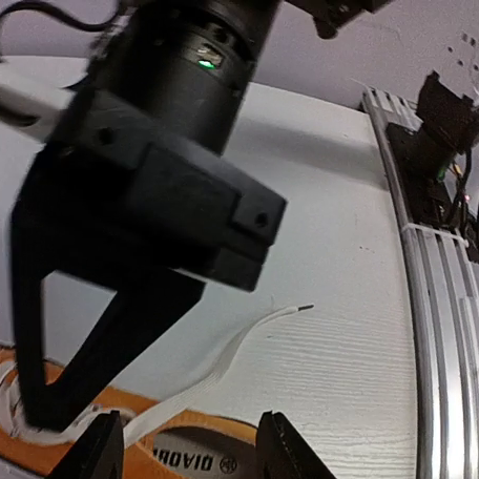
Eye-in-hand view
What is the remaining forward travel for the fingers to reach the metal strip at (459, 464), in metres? 0.045 metres along the approach axis.
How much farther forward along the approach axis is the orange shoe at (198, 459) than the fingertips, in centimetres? 6.4 centimetres ahead.
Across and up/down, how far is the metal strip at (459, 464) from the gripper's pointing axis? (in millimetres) Move 226 millimetres right and 171 millimetres down.
